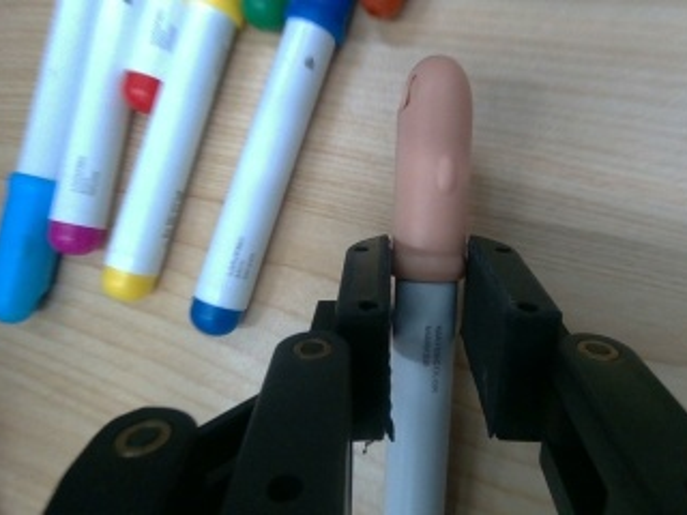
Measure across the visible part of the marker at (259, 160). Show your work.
Physical size: about 1.4 cm
Edges: (241, 154), (290, 170)
Apparent size = sqrt((290 - 241)^2 + (170 - 154)^2) = 52 px
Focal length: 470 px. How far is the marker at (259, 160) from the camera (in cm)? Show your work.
Depth = focal length * physical size / apparent size = 470 * 1.4 / 52 = 12.7 cm
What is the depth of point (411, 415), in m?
0.091
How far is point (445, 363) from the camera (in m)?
0.092
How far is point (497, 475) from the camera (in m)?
0.120
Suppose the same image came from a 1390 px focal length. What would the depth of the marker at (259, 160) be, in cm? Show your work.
Depth = focal length * physical size / apparent size = 1390 * 1.4 / 52 = 37.4 cm
